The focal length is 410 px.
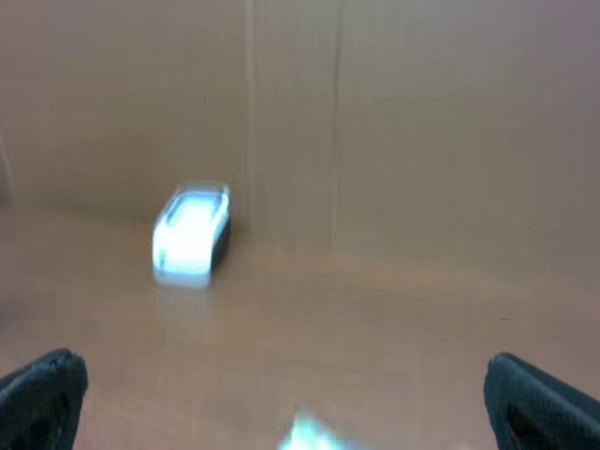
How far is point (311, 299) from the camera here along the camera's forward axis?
526mm

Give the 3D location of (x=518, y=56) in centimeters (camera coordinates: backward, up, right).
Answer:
(-50.2, 20.8, 27.0)

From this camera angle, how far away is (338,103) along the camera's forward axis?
0.59m

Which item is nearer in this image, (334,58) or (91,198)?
(334,58)

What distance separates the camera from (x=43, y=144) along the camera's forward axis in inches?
32.59

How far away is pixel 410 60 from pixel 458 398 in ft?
1.36

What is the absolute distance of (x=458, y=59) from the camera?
52.4 centimetres

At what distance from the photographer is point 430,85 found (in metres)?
0.55

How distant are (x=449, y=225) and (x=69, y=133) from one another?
28.60 inches

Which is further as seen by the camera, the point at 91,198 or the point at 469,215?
the point at 91,198

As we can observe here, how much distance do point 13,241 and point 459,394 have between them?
0.73 metres

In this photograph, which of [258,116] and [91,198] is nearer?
[258,116]

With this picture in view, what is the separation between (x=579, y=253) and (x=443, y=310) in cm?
21.8

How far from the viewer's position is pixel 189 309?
0.50 m

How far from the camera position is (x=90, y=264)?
0.62 metres

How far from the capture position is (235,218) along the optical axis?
0.72 metres

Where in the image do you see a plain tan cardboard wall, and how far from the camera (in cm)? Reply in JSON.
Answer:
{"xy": [398, 113], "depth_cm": 57.0}

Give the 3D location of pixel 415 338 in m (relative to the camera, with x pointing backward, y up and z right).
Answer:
(-0.450, -0.125, 0.128)
